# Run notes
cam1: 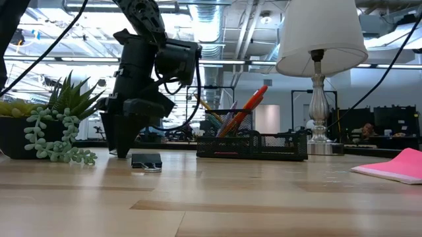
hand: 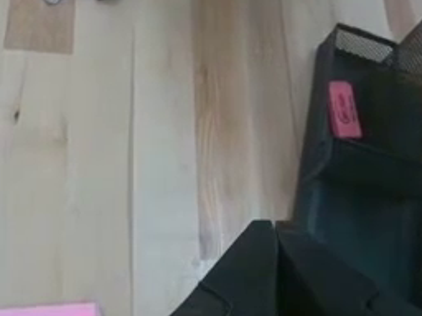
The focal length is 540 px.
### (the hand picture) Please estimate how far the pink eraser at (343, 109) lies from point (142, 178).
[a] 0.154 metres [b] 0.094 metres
[a]

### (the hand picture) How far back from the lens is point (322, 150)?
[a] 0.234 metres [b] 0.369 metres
[b]

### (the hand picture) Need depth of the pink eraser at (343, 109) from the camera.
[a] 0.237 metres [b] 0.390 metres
[b]

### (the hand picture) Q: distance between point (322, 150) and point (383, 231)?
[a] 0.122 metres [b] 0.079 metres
[b]

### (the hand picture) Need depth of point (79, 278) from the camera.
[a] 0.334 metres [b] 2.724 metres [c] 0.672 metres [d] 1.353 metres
[a]

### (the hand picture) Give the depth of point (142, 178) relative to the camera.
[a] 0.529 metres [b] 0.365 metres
[b]

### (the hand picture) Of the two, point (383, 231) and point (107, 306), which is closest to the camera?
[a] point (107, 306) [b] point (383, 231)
[a]

